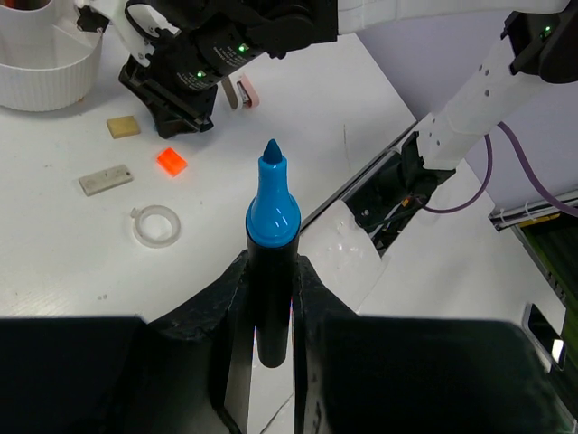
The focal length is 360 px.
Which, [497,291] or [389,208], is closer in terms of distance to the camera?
[389,208]

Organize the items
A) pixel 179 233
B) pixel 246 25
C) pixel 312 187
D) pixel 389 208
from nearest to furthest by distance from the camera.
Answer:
pixel 246 25
pixel 179 233
pixel 312 187
pixel 389 208

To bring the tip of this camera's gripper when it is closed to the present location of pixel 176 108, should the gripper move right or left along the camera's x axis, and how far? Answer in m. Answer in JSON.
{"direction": "left", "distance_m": 0.121}

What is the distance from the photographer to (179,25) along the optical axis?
29.9 cm

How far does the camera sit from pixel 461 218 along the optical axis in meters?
0.774

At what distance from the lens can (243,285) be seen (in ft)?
0.342

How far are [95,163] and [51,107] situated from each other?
0.073 metres

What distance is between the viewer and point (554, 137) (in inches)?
27.22

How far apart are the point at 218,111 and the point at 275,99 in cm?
11.3

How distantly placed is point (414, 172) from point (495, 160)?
377mm

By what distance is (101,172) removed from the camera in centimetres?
41.8

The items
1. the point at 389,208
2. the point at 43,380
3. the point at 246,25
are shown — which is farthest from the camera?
the point at 389,208

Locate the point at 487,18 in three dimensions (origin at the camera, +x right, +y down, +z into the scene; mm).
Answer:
(370, -376, 654)

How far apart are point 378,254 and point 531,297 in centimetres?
47.7

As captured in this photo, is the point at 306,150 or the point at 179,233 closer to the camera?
the point at 179,233

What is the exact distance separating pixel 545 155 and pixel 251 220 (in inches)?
32.32

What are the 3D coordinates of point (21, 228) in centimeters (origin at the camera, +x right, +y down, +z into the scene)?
(-27.9, 0.8, 36.5)

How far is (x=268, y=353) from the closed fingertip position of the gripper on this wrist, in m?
0.041

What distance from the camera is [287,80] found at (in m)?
0.627

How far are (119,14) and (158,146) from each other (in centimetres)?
17.5

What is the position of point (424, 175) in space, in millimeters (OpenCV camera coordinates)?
(205, -67, 536)

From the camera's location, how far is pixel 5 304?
341 mm

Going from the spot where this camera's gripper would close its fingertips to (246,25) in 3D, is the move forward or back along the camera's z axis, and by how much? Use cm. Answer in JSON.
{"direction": "forward", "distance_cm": 13.8}

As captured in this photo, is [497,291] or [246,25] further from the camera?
[497,291]

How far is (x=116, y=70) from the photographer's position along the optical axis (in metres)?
0.470

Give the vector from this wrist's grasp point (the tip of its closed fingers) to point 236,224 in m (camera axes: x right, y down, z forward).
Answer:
(-0.067, -0.010, 0.344)

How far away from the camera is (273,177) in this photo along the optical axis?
99mm
